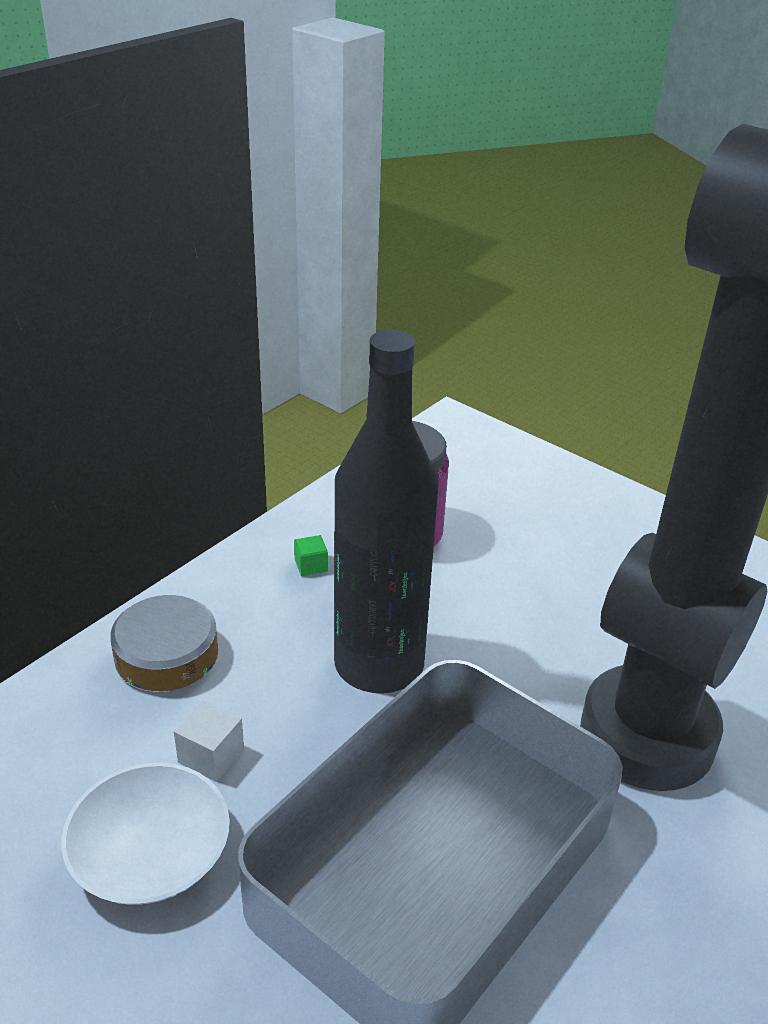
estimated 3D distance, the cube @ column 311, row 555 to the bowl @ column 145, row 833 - 29.9 centimeters
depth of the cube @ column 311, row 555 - 94.8 centimeters
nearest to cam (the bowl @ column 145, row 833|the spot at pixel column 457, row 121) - the bowl @ column 145, row 833
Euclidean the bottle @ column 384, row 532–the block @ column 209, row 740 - 19.8 centimeters
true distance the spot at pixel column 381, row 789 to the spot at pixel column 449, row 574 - 25.3 centimeters
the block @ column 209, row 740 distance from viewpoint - 76.3 centimeters
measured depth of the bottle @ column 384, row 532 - 74.9 centimeters
